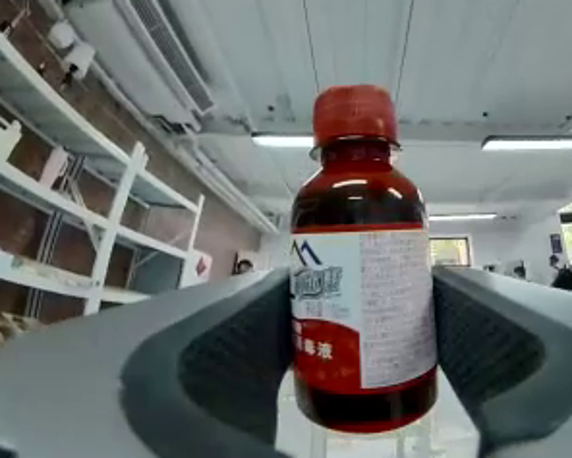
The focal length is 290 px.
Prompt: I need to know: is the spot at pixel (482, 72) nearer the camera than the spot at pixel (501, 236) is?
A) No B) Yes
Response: B) Yes

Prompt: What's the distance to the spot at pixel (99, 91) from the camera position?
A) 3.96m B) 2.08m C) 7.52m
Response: B) 2.08m

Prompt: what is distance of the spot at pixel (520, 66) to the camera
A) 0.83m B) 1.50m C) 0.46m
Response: B) 1.50m

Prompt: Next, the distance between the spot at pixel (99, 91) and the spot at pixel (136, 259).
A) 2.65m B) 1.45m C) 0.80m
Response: B) 1.45m

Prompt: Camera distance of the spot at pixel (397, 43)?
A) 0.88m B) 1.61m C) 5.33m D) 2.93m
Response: B) 1.61m

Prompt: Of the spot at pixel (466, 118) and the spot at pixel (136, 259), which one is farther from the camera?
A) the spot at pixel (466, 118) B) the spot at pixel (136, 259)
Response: B) the spot at pixel (136, 259)

